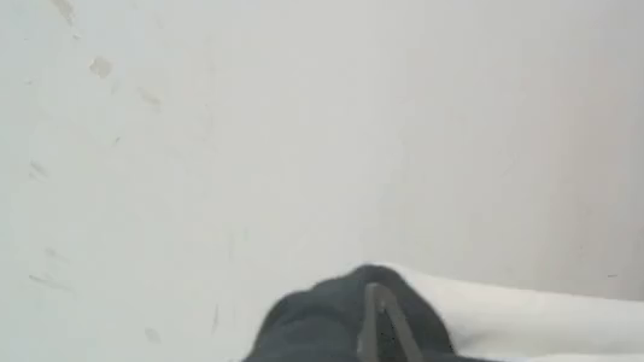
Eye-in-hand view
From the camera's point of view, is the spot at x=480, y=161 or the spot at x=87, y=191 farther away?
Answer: the spot at x=480, y=161
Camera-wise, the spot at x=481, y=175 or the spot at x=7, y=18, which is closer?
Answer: the spot at x=7, y=18
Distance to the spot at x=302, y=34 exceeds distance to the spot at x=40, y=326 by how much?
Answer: 100 millimetres
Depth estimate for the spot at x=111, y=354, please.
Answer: 532 millimetres
